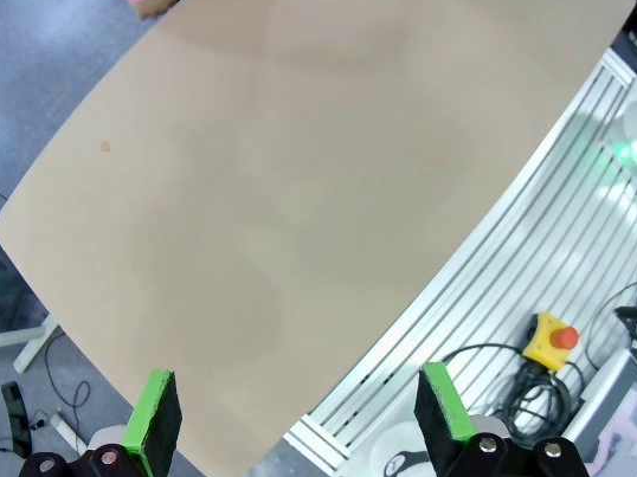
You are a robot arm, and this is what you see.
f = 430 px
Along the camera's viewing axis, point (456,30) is 610mm out.
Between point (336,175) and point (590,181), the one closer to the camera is point (336,175).
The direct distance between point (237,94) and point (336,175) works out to 194mm.
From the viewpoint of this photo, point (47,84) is 1581mm away.
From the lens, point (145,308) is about 583mm away.
